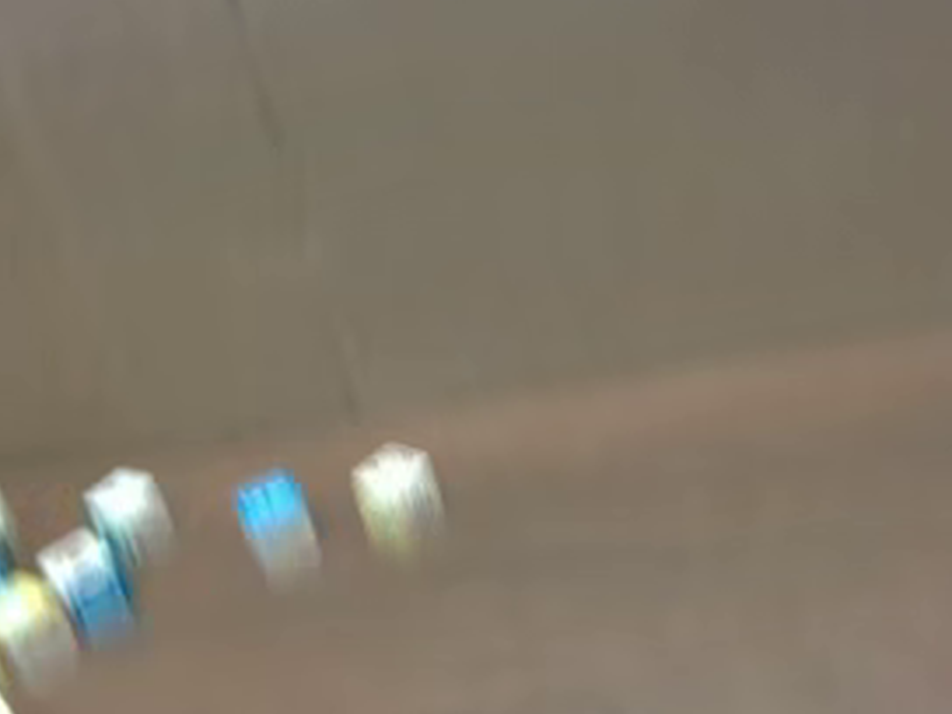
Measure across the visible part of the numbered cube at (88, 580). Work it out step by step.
Real span ~ 5.6 cm
Endpoints: (66, 536), (116, 636)
Span in the image = sqrt((116 - 66)**2 + (636 - 536)**2) = 112 px
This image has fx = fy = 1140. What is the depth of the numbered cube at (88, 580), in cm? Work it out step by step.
Depth = focal length * real span / span in the image = 1140 * 5.6 / 112 = 57.0 cm
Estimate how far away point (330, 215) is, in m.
0.629
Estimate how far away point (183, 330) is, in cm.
68.2
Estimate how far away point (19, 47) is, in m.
0.602
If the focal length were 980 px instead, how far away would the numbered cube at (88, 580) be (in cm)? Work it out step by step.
Depth = focal length * real span / span in the image = 980 * 5.6 / 112 = 49.0 cm
